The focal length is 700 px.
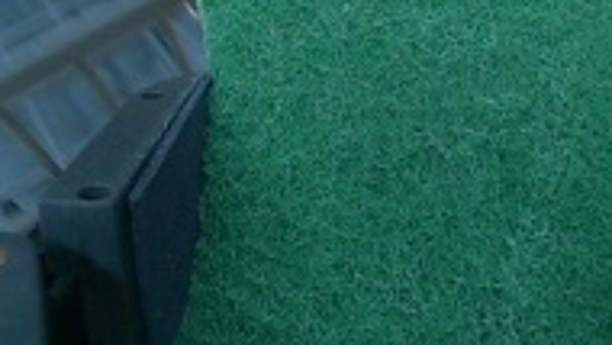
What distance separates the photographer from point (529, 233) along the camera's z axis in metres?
0.083

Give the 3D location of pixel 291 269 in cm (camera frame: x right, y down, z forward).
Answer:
(-0.1, 1.1, 8.6)

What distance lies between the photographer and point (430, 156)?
0.087 meters

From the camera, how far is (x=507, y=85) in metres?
0.088

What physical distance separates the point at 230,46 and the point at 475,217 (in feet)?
0.132

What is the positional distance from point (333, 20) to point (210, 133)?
0.022 meters

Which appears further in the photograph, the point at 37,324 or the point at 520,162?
the point at 520,162

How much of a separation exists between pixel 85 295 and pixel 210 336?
1.8 centimetres

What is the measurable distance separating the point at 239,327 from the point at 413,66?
39 millimetres

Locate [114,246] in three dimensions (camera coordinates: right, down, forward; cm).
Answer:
(-1.9, 0.7, 7.2)

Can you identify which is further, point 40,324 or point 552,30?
point 552,30

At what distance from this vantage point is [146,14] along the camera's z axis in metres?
0.145

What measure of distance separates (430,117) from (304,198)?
1.9cm

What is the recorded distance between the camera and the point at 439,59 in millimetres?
90

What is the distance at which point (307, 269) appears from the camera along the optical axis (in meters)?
0.085

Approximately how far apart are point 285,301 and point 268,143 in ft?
0.066

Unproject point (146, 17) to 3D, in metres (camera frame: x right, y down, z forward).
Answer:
(-0.033, -0.032, 0.146)

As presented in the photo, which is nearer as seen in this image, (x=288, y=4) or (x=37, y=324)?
(x=37, y=324)

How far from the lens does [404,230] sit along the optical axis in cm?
8.5

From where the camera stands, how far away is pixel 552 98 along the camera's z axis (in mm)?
88

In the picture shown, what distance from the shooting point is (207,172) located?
9.3cm
